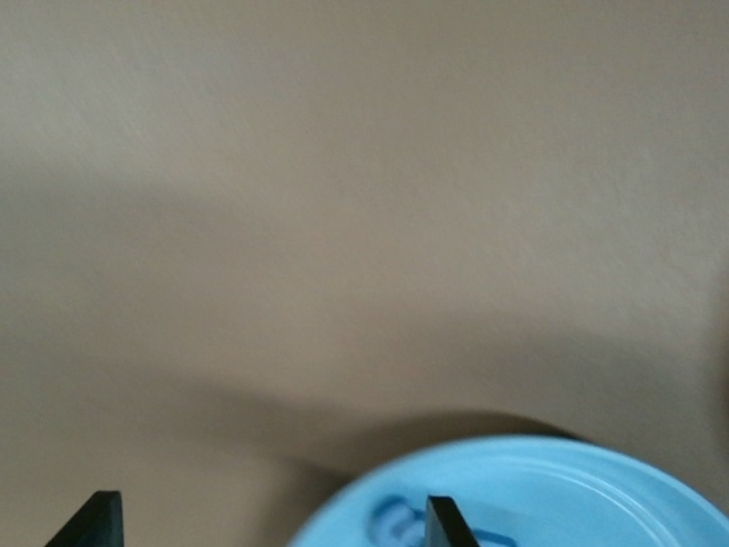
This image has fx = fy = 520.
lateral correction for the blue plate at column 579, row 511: Right.
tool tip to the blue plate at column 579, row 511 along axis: 3.7 cm.
